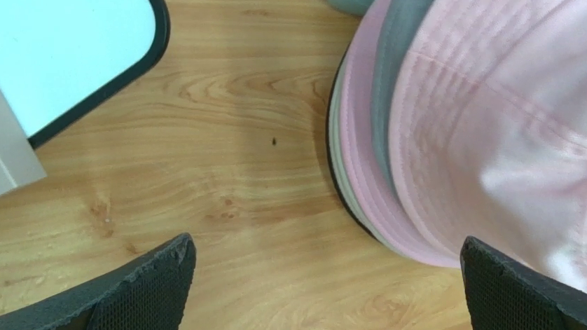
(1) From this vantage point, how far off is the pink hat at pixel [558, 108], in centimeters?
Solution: Roughly 18.7 cm.
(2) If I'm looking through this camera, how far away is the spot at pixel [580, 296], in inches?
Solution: Somewhere near 3.6 in.
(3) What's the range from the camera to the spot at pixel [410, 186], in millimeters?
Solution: 274 mm from the camera.
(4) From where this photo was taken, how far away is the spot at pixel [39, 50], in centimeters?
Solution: Estimated at 22.1 cm.
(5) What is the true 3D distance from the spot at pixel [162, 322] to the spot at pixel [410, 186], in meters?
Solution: Somewhere around 0.189 m.
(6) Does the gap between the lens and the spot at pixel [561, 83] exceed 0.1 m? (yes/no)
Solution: Yes.
